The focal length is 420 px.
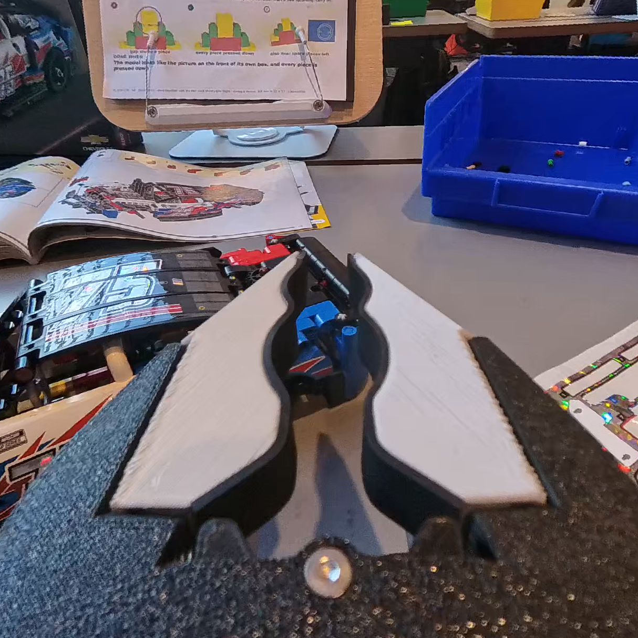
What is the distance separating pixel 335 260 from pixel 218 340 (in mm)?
171

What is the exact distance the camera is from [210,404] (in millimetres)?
81

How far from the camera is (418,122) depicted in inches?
76.60

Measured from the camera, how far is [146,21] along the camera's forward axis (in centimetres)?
47.6

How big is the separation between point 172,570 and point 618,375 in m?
0.26

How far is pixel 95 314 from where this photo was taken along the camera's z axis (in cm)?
19.3

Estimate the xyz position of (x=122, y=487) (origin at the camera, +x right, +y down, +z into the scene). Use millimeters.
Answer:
(-30, 26, 67)

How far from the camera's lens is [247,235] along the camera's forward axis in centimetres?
39.2

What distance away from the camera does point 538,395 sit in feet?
0.27

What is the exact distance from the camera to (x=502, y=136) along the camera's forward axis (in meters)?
0.56

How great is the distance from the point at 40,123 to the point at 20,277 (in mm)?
365

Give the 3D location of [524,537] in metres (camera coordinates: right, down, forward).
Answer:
(0.029, 0.030, 0.060)

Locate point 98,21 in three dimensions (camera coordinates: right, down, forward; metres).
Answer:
(-0.253, -0.343, 0.479)

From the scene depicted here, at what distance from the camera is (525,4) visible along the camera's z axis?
4.974 feet

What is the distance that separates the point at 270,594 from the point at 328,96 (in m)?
0.52

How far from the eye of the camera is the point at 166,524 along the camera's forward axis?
6.2 cm

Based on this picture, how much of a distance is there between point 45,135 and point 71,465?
0.69 metres
